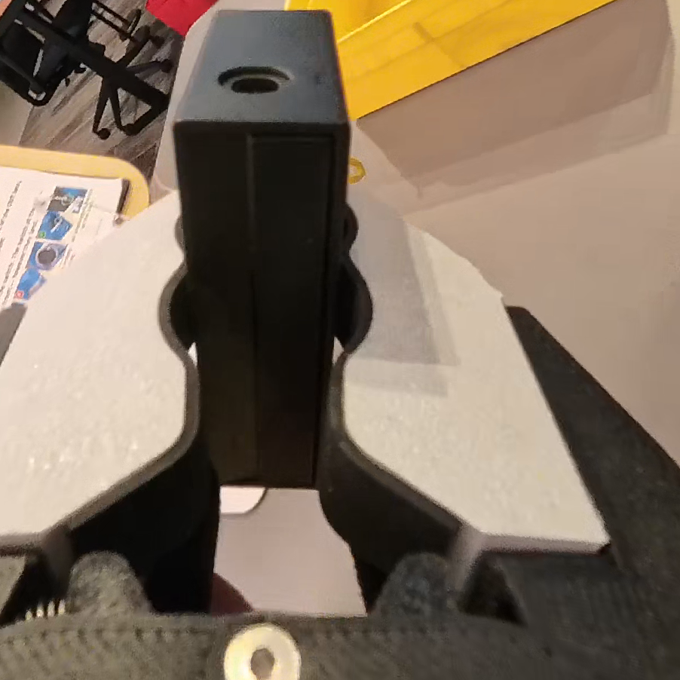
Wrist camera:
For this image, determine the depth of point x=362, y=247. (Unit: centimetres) 10.5 centimetres
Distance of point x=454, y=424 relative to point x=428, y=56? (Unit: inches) 19.6 inches
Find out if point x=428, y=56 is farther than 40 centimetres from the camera Yep
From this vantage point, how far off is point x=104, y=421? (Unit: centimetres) 7.4 centimetres
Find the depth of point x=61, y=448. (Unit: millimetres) 70 millimetres
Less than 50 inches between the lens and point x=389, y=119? Yep
